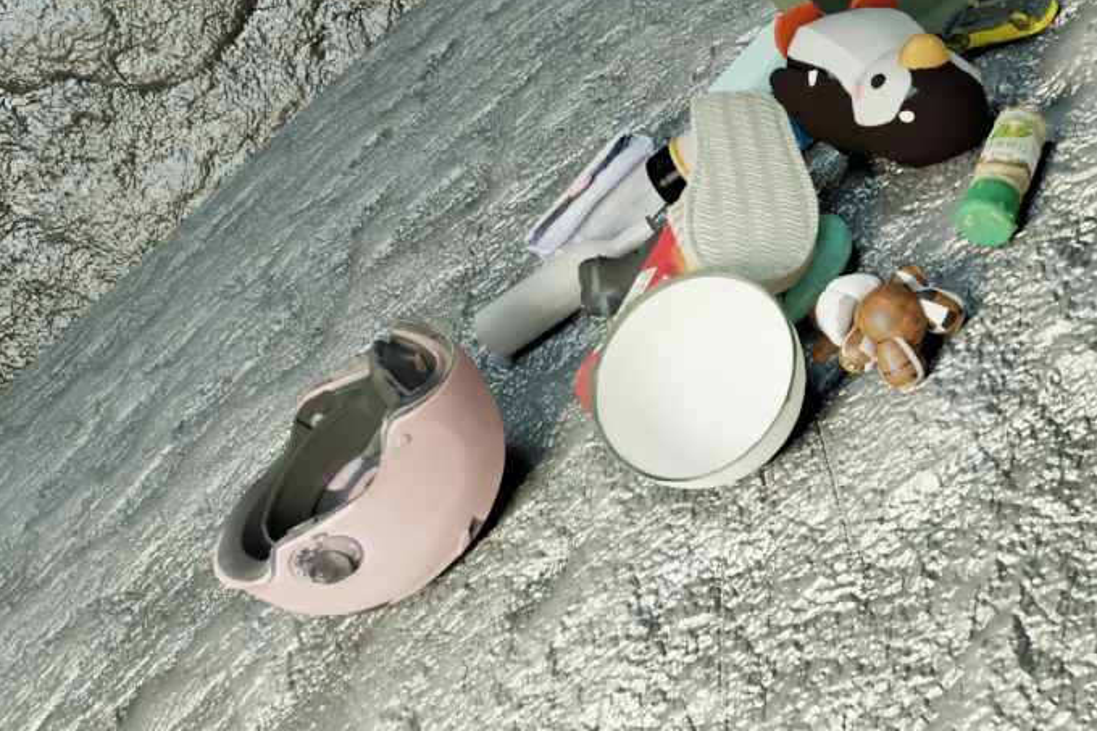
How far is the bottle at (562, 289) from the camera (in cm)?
138.4
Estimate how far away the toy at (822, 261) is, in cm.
114.4
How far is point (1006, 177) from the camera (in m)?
1.026
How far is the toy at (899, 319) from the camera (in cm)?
100.4
